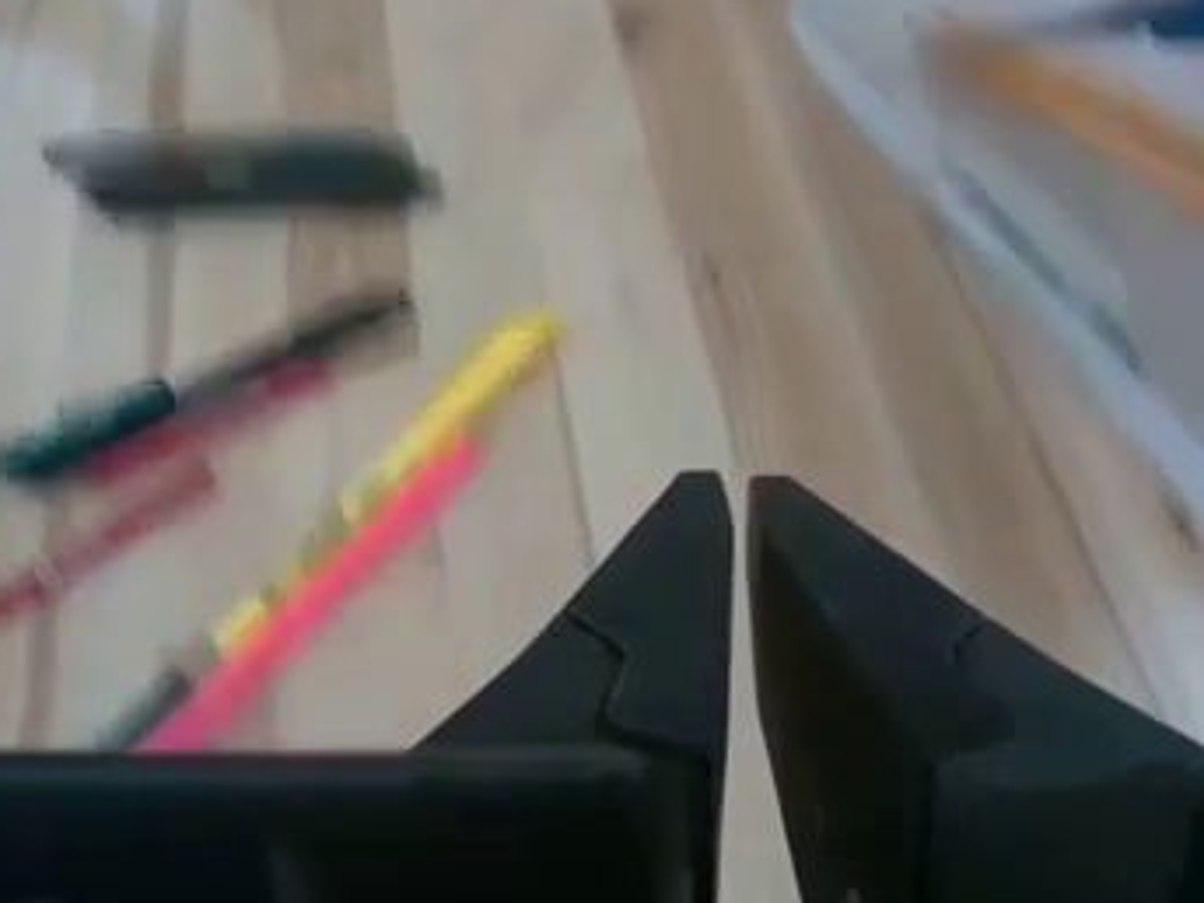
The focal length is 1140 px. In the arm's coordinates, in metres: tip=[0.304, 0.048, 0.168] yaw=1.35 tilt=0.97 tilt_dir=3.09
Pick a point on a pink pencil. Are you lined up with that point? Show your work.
Pink pencil: pixel (407, 509)
Where the gripper would land if it went straight down: (857, 844)
Gap right in the image ~ -0.119 m
Gap up in the image ~ 0.094 m
Image right, in the arm's axes = (cos(yaw), sin(yaw)) = (cos(1.35), sin(1.35)) = (0.219, 0.976)
Image up, in the arm's axes = (-sin(yaw), cos(yaw)) = (-0.976, 0.219)
Move = gap right * image right + gap up * image up = -0.119 * (0.219, 0.976) + 0.094 * (-0.976, 0.219) = (-0.118, -0.096) m
Goal = tip + move = (0.304, 0.048) + (-0.118, -0.096) = (0.186, -0.048) m
Distance to move = sqrt((-0.118)**2 + (-0.096)**2) = 0.152 m
Lined up (within 0.02 m)? 0.152 >= 0.02, so no
